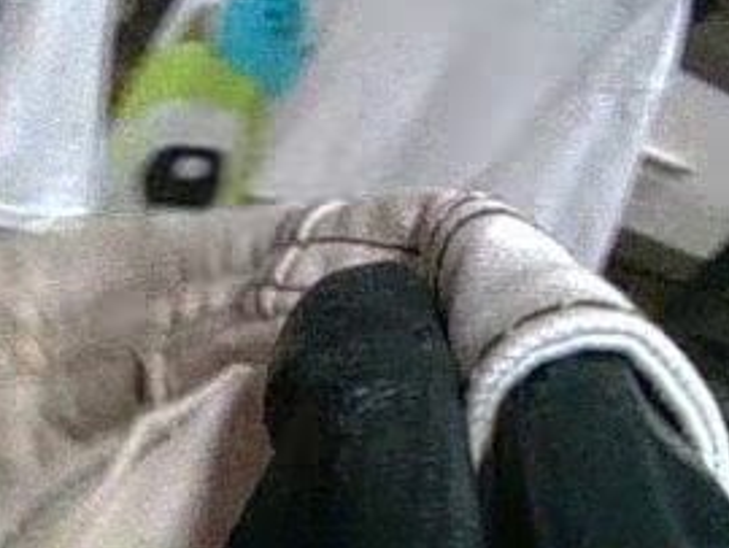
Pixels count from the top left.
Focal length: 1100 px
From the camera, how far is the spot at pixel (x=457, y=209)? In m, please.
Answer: ~0.103 m
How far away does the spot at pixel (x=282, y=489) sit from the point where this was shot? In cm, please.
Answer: ~6.8 cm
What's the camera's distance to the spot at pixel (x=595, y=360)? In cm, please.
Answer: ~7.5 cm
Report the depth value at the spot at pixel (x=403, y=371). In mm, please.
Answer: ~74 mm
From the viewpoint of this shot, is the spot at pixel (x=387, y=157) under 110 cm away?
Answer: yes
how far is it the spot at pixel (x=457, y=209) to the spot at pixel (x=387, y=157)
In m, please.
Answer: ~0.568 m
